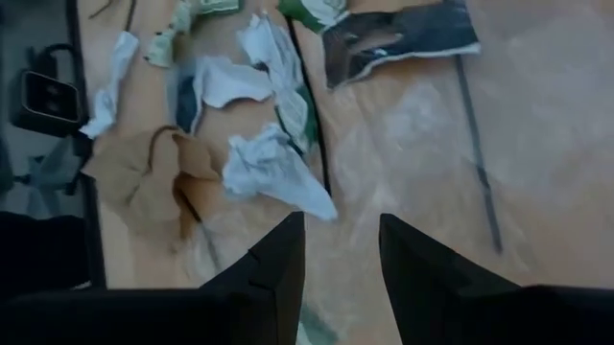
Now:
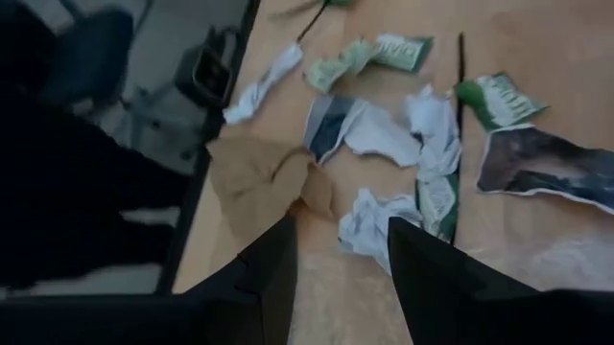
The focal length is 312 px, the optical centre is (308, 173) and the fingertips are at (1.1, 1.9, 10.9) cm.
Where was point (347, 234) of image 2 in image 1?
[228, 182]
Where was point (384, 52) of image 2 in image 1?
[206, 1]
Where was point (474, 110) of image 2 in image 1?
[302, 21]
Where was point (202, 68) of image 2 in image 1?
[34, 93]
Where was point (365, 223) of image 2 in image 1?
[233, 163]
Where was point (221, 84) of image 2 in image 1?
[68, 104]
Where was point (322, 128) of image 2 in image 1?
[180, 100]
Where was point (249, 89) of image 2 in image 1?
[99, 96]
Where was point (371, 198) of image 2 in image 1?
[242, 141]
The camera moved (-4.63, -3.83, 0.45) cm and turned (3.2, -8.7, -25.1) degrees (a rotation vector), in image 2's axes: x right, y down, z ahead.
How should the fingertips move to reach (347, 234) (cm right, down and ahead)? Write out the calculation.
Same point in image 1: (228, 182)
Lens distortion: small
Corrected for the turn = (228, 182) rotated by (-3.2, 8.7, 25.1) degrees = (275, 175)
Parallax in x = 275 - 347 = -72 px
Pixels from centre = 275 - 308 = -33 px
Depth = (focal length * move right - pixels from centre * move ahead) / parallax = (312 * (-4.63) - (-33) * 0.45) / (-72) = (-1444.56 - (-14.85)) / (-72) = -1429.71 / (-72) = 19.9 cm
Right of the camera = (x - centre x) * depth / focal length = (347 - 308) * 19.9 / 312 = 2.5 cm
Down from the camera = (y - centre y) * depth / focal length = (234 - 173) * 19.9 / 312 = 3.9 cm
From the fingertips = (right, down, depth) - fingertips = (2.5, 3.9, 19.9) - (1.1, 1.9, 10.9) = (1.4, 2.0, 9.0) cm
Between the fingers? no
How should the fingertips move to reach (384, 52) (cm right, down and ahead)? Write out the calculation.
Same point in image 1: (206, 1)
Lens distortion: small
Corrected for the turn = (206, 1) rotated by (-3.2, 8.7, 25.1) degrees = (331, 10)
Parallax in x = 331 - 384 = -53 px
Pixels from centre = 331 - 308 = 23 px
Depth = (focal length * move right - pixels from centre * move ahead) / parallax = (312 * (-4.63) - 23 * 0.45) / (-53) = (-1444.56 - 10.35) / (-53) = -1454.91 / (-53) = 27.5 cm
Right of the camera = (x - centre x) * depth / focal length = (384 - 308) * 27.5 / 312 = 6.7 cm
Down from the camera = (y - centre y) * depth / focal length = (52 - 173) * 27.5 / 312 = -10.7 cm
From the fingertips = (right, down, depth) - fingertips = (6.7, -10.7, 27.5) - (1.1, 1.9, 10.9) = (5.6, -12.6, 16.6) cm
Between the fingers? no
